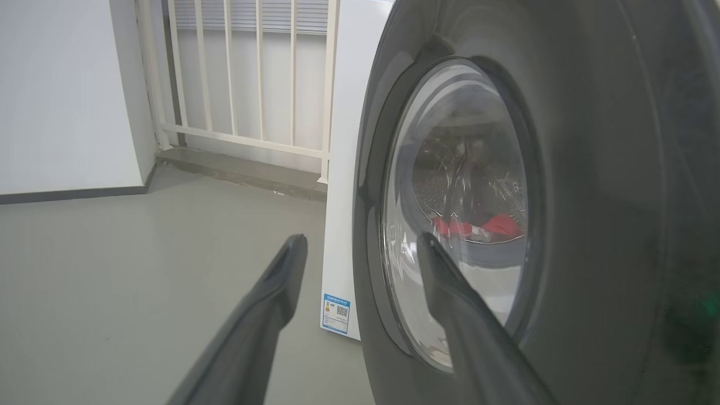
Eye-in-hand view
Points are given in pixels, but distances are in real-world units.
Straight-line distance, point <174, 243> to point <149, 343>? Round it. 49 cm
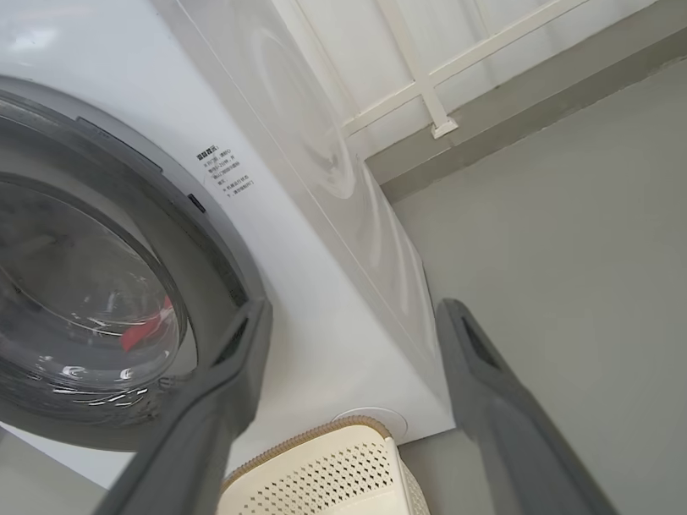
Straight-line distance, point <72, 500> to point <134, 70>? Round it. 115 cm
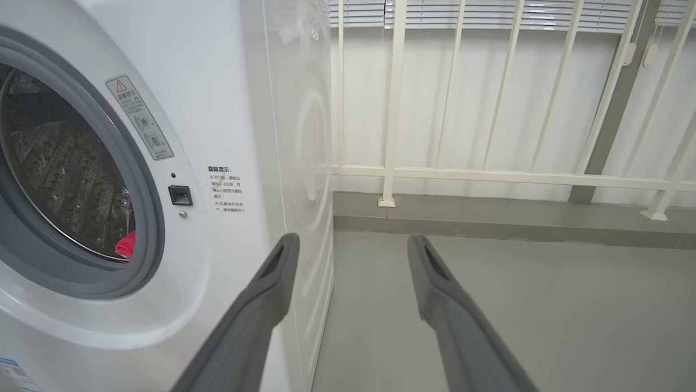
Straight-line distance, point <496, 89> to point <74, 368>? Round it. 158 cm
